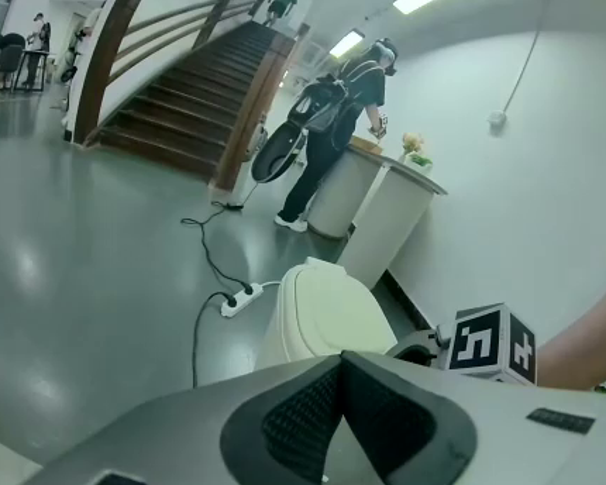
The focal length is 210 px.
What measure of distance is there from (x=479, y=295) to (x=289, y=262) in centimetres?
107.7

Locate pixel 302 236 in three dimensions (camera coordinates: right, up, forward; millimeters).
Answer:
(-7, 50, 1665)

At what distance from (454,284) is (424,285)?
0.212m

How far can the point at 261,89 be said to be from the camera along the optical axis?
1.468 m

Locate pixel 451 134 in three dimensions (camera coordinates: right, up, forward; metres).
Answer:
(1.049, 0.805, 1.203)

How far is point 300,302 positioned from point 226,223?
115.4 centimetres

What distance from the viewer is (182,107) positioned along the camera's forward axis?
79.61 inches

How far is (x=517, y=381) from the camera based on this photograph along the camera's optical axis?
0.093 metres

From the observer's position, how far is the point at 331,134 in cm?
134.4

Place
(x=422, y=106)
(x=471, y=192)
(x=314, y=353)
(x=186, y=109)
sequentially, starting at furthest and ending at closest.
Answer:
(x=186, y=109), (x=422, y=106), (x=471, y=192), (x=314, y=353)

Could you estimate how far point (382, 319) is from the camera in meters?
0.399

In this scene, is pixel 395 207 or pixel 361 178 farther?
pixel 361 178

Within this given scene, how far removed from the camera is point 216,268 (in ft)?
3.231

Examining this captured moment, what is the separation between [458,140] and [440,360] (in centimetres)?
157.3

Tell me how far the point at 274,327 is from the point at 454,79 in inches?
85.77

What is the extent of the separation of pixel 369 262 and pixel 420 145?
102.7cm

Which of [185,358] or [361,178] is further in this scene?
[361,178]

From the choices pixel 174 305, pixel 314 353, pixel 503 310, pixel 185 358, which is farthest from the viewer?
pixel 174 305

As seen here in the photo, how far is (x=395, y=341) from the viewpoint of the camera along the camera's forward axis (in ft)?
1.140

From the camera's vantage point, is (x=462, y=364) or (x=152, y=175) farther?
(x=152, y=175)

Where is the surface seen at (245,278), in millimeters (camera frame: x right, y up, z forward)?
(-274, -170, 1013)

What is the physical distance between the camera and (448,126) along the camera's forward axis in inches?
48.84

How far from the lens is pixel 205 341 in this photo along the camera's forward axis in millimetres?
654
